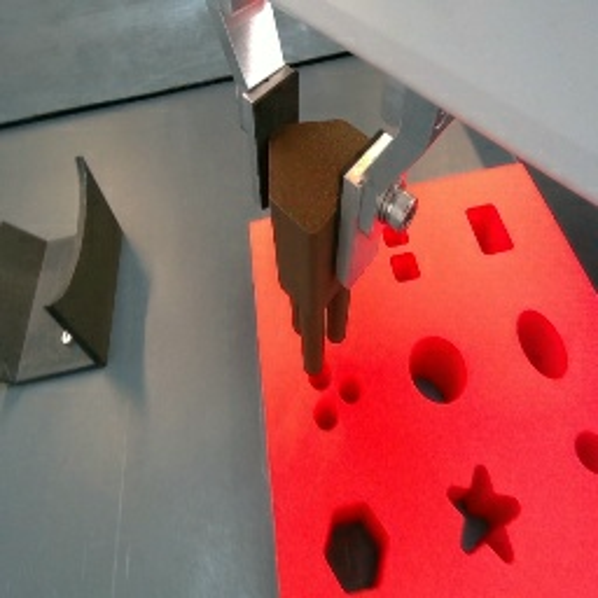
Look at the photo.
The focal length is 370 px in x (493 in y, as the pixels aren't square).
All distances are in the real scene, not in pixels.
the spot at pixel (50, 517) distance from the spot at pixel (113, 106): 37.7 centimeters.
nearer to lens (the spot at pixel (167, 131) / the spot at pixel (449, 45)): The spot at pixel (449, 45).
the spot at pixel (197, 414) depth (from camera): 28.5 centimeters.
less depth (the spot at pixel (113, 106) vs the spot at pixel (272, 372)): The spot at pixel (272, 372).
sensor-to-spot at pixel (442, 141) distance: 38.7 centimeters.
the spot at pixel (50, 517) range from camera: 26.2 centimeters.
